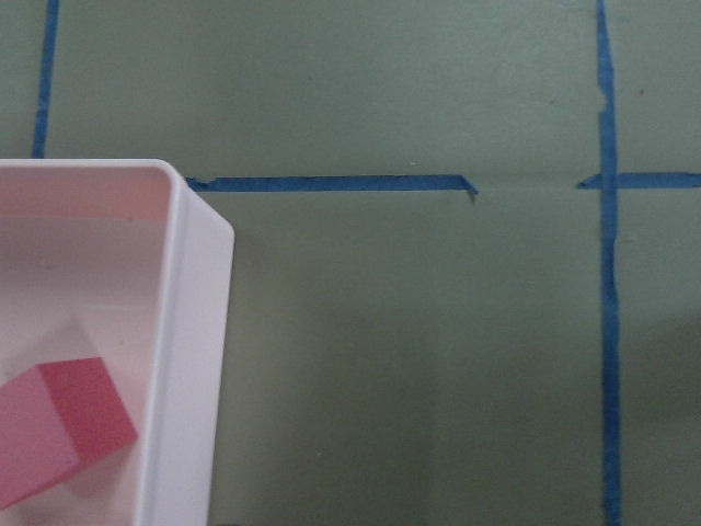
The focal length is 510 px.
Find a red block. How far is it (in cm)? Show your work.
Location: (64, 419)
Edge pixels: (22, 373), (70, 475)
Size in pixels = √((70 - 22)² + (475 - 373)²) = 113 px
Real size ≈ 6.3 cm
Distance from the camera = focal length × real size / size in pixels = 510 × 6.3 / 113 = 28.4 cm
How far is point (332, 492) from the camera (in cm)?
31.7
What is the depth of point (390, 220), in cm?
33.4
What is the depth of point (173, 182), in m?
0.24
